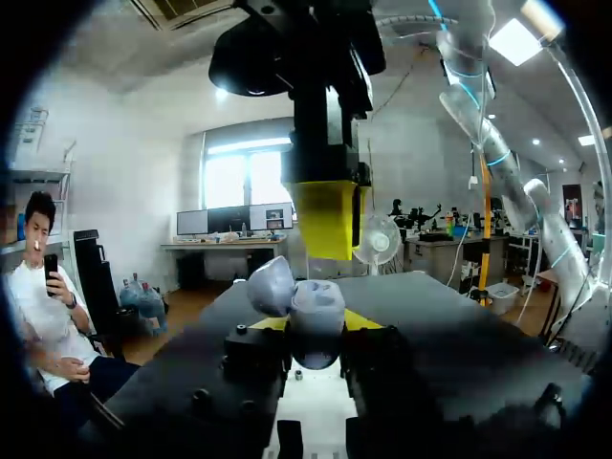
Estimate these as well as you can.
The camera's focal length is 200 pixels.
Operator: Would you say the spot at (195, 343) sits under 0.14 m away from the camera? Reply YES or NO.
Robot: NO
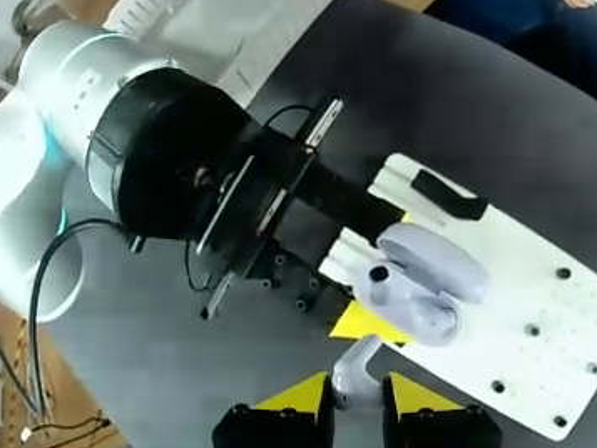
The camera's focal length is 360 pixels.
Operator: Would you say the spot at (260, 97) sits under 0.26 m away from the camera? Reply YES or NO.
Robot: NO
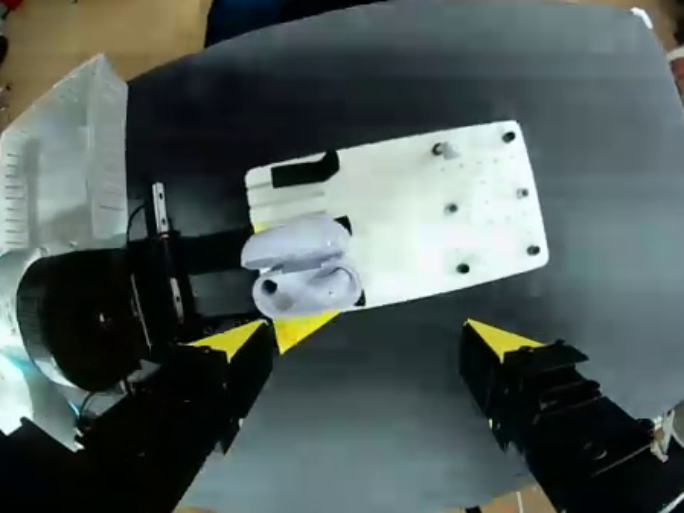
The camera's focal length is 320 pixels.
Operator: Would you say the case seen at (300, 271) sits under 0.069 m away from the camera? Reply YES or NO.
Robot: NO
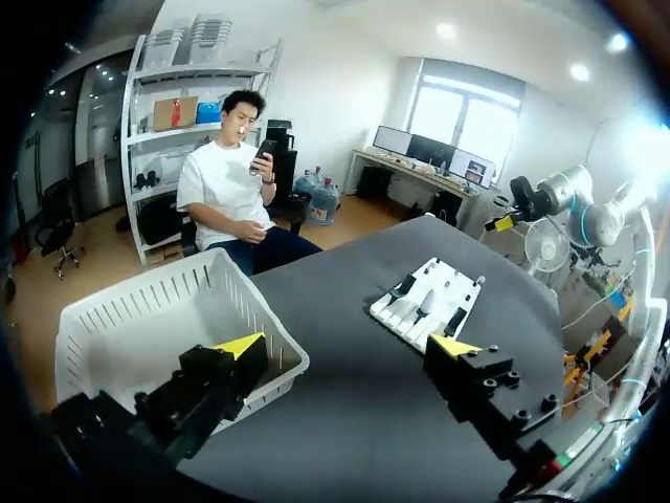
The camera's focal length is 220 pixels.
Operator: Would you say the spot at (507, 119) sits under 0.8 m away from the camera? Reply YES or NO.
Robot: NO
